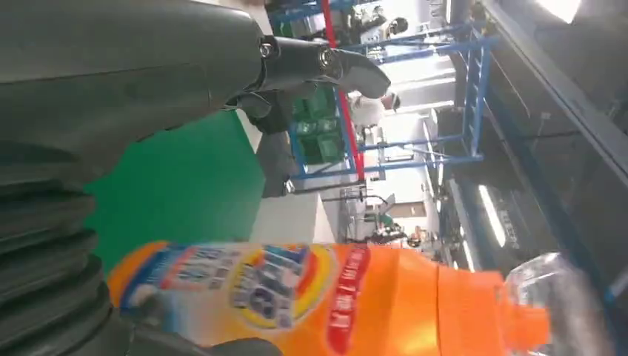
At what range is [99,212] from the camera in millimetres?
398

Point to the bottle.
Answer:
(333, 293)

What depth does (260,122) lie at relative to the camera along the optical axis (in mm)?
944
